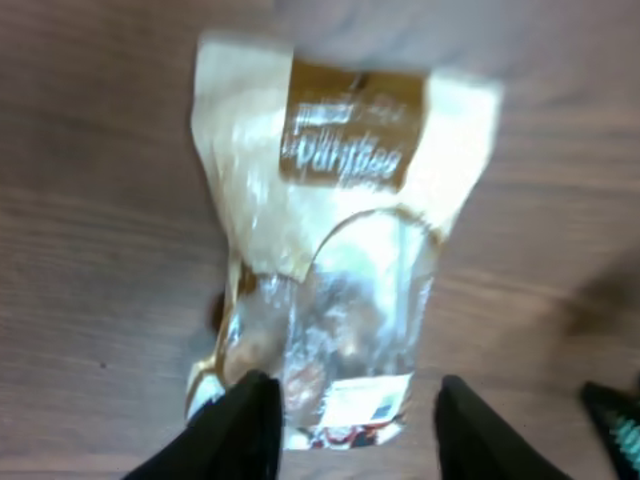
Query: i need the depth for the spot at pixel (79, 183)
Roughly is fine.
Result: 9 in
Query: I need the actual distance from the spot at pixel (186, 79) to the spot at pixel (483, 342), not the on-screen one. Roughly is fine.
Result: 9 in
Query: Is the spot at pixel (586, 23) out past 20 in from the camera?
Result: no
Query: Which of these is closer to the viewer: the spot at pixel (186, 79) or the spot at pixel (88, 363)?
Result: the spot at pixel (186, 79)
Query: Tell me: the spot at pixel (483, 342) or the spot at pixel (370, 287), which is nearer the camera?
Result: the spot at pixel (370, 287)
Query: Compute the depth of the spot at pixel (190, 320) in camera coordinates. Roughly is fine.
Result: 10 in
